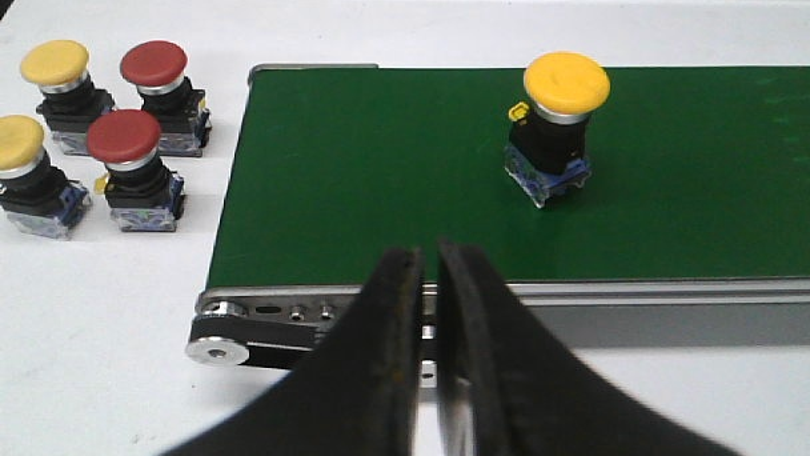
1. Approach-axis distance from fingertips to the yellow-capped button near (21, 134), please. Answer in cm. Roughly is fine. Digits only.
24
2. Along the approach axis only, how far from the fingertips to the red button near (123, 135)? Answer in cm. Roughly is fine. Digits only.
24
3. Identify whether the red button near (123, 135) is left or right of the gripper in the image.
left
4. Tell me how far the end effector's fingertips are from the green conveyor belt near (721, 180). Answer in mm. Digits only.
287
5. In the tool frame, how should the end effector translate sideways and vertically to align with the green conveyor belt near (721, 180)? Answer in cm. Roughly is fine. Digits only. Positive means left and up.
(-16, -7)
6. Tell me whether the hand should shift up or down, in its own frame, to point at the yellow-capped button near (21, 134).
down
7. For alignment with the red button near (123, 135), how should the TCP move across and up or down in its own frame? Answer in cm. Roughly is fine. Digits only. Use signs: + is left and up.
(16, -5)
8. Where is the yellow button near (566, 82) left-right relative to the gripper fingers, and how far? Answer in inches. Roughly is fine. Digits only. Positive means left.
-3
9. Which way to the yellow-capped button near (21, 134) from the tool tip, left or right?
left
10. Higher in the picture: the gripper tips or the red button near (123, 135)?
the red button near (123, 135)
